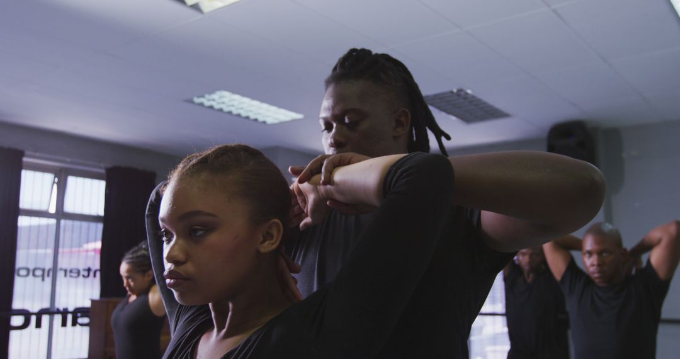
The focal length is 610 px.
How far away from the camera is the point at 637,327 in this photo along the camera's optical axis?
3045 millimetres

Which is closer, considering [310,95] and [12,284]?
[310,95]

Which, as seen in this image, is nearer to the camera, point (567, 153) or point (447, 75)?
point (447, 75)

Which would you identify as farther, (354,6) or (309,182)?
(354,6)

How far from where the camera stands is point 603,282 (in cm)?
324

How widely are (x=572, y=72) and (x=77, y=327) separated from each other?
570cm

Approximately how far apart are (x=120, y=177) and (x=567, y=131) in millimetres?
4973

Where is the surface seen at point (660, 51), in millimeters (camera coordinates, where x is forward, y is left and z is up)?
(4082, -2135, 854)

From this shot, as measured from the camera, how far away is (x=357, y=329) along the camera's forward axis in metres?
0.68

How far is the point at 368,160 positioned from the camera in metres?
0.75

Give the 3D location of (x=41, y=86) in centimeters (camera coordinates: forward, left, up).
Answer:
(497, 242, 75)

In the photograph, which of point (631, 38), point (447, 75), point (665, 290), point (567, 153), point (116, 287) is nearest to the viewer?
point (665, 290)

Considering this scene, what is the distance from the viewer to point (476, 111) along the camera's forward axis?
18.4 ft

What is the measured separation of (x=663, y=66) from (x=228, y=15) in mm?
3088

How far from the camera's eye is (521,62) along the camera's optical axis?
4246 millimetres

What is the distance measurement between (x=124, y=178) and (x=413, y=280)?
706cm

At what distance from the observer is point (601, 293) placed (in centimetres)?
323

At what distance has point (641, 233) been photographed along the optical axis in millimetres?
6047

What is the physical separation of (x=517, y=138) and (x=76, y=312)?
4.85m

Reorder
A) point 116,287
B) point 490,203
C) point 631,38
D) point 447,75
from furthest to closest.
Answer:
1. point 116,287
2. point 447,75
3. point 631,38
4. point 490,203

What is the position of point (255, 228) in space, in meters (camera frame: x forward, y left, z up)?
(0.84, 0.12, -0.07)

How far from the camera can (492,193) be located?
0.78 meters

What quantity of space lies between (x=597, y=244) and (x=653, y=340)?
0.54m
